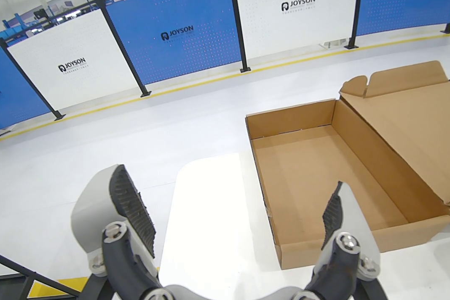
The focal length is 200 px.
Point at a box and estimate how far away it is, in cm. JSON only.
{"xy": [310, 147], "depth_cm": 44.3}
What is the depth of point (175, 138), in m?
1.826
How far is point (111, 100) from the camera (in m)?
2.723
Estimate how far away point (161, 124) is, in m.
2.055
